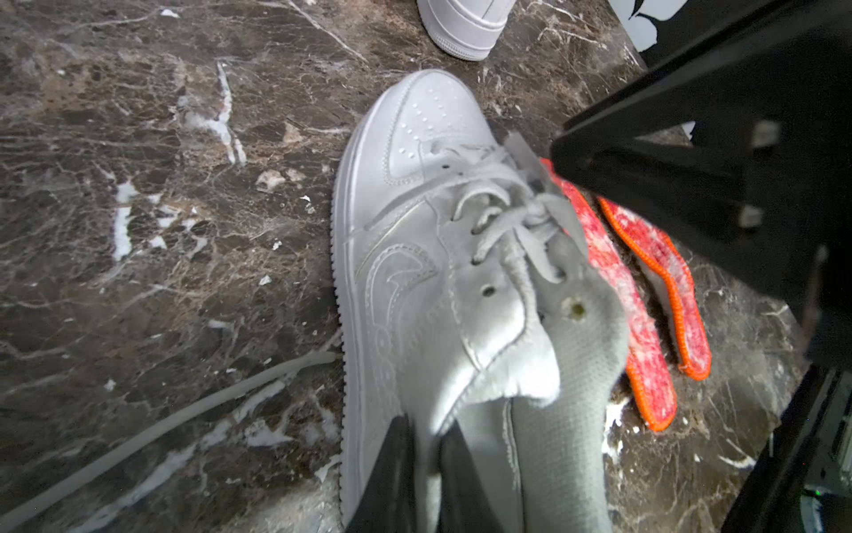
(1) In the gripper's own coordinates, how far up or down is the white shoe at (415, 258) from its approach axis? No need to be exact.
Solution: up 3 cm
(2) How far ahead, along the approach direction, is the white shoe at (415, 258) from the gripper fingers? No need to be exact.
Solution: 4 cm
